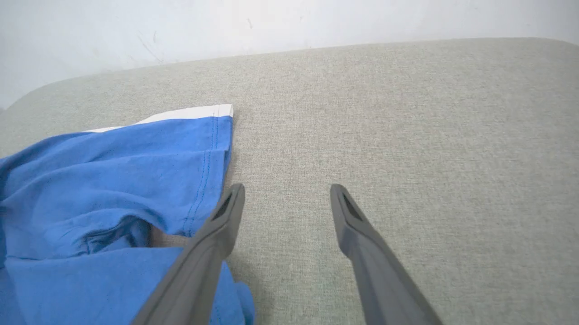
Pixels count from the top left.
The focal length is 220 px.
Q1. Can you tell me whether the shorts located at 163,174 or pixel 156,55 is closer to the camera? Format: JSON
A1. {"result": "shorts located at 163,174"}

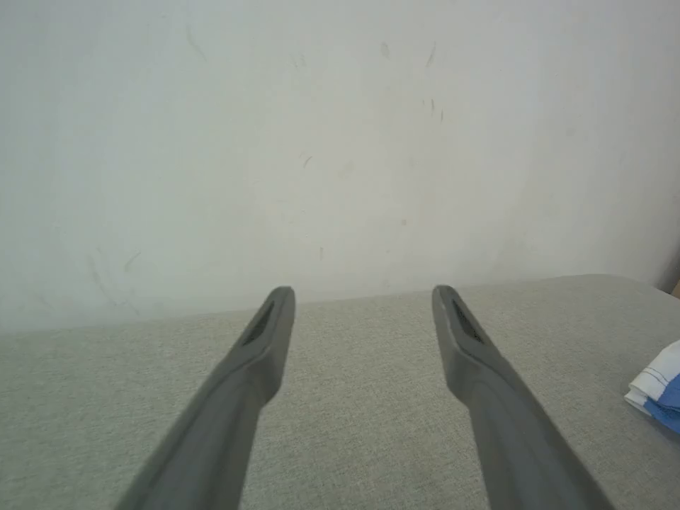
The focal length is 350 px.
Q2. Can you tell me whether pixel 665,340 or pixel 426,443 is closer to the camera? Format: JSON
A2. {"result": "pixel 426,443"}

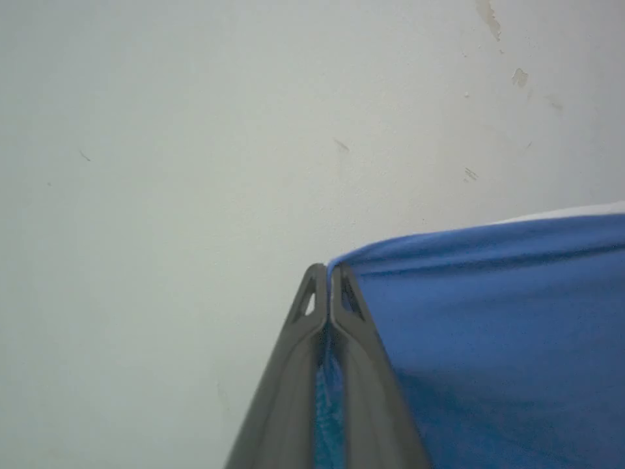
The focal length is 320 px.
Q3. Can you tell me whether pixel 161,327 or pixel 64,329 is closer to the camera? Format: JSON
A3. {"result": "pixel 64,329"}

